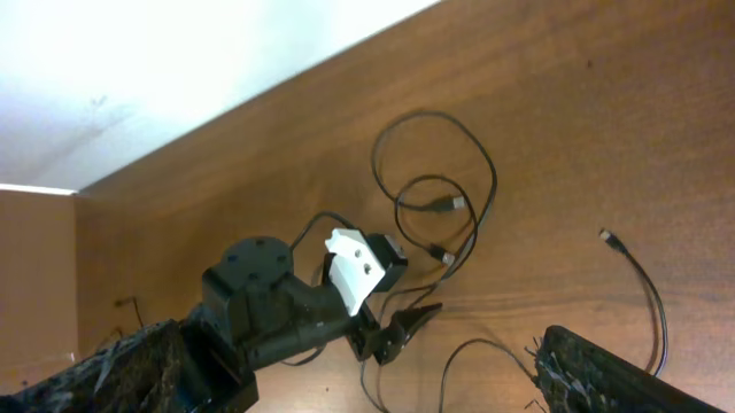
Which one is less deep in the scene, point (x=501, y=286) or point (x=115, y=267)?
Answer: point (x=501, y=286)
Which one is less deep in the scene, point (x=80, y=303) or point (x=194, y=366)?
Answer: point (x=194, y=366)
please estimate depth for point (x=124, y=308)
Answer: approximately 32.6 inches
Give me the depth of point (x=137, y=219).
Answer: approximately 32.9 inches
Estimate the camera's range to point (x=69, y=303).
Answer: approximately 36.8 inches
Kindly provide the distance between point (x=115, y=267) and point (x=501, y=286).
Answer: approximately 33.8 inches
